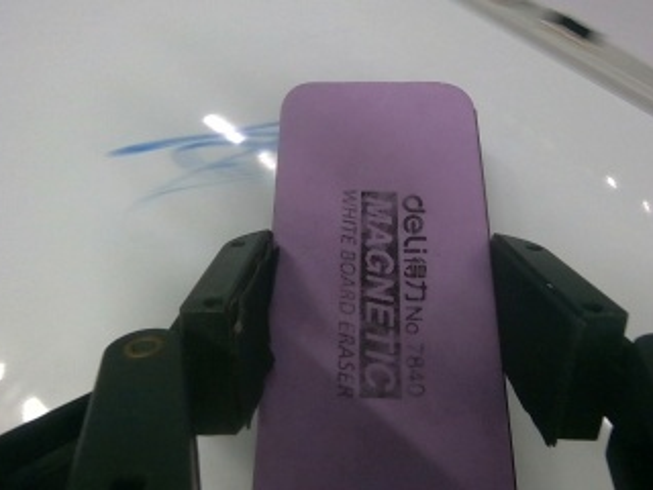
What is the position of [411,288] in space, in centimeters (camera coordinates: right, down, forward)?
(1.7, 0.9, 8.6)

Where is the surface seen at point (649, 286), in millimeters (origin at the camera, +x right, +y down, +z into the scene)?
(97, 12, 129)

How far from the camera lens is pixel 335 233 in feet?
0.297

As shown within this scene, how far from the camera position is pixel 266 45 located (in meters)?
0.154

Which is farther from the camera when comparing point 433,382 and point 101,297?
point 101,297

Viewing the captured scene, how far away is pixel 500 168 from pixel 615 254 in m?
0.043

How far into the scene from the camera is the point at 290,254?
9.0 cm

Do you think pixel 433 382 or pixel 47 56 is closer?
pixel 433 382

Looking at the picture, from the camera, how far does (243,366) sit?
0.235 feet

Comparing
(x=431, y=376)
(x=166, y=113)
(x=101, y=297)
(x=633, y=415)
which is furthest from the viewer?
(x=166, y=113)

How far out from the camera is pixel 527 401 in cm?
7.7

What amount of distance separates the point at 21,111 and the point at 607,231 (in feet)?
0.618

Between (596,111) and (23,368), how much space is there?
0.192 meters

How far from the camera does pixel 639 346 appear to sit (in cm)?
6.3

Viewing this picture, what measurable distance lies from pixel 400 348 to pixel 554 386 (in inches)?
1.03

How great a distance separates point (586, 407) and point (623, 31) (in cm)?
17.5

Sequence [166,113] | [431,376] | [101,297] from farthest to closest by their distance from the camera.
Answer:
[166,113] > [101,297] > [431,376]

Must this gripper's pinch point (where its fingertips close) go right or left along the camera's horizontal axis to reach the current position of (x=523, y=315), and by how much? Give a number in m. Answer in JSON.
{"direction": "right", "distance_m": 0.023}

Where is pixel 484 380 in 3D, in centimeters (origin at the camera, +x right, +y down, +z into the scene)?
(2.9, 2.5, 8.1)

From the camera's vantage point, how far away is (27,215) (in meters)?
0.130

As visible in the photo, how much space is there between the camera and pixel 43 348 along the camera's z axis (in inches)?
4.65

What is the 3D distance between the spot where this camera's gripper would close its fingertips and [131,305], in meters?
0.066

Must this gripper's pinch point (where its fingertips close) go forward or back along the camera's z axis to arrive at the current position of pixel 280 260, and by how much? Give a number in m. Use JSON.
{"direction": "back", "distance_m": 0.022}

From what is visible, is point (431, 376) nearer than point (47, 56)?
Yes

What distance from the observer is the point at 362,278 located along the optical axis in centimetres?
8.8

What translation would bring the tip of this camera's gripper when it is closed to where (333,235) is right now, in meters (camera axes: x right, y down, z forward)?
(-0.010, -0.008, -0.022)

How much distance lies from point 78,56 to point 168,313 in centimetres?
9.6
